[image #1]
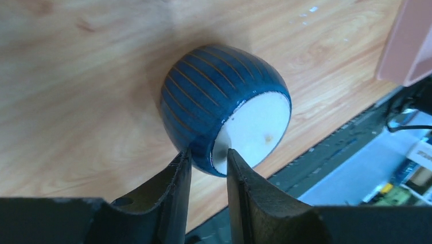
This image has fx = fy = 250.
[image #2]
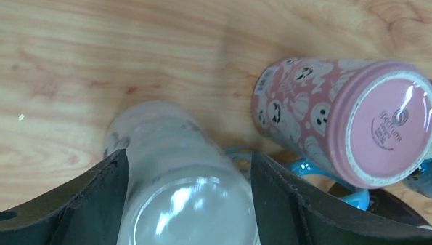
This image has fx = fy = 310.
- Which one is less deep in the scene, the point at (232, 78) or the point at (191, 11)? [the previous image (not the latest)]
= point at (232, 78)
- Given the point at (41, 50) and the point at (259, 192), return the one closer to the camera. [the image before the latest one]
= point at (259, 192)
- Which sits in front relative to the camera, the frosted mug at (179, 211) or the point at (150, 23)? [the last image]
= frosted mug at (179, 211)
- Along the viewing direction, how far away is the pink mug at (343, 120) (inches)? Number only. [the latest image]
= 7.7
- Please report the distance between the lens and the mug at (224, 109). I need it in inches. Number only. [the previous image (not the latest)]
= 5.1
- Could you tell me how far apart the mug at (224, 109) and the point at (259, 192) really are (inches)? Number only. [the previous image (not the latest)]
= 2.2
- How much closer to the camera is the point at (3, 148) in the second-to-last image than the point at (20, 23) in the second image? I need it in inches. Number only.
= 3.5
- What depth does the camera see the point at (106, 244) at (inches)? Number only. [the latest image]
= 4.3
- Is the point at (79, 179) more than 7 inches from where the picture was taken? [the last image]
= no
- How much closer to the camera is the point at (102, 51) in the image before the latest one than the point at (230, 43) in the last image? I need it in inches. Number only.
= 5.6
